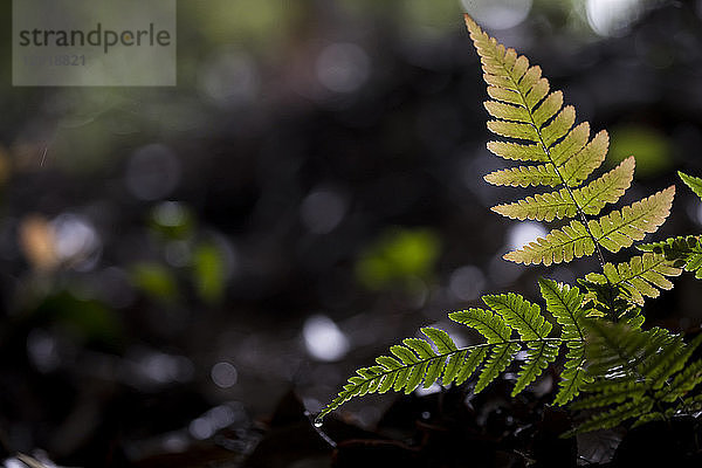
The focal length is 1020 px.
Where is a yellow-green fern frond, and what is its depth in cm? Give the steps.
Position in the image: (557, 163)
Edges: (466, 18), (613, 252)
Apparent size = sqrt((613 - 466)^2 + (252 - 18)^2) = 276 px
True size: about 9.0 cm
Distance from the camera = focal length * true size / apparent size = 1020 * 9.0 / 276 = 33.3 cm
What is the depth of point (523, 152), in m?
0.331
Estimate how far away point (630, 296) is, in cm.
33.3
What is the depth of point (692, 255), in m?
0.327
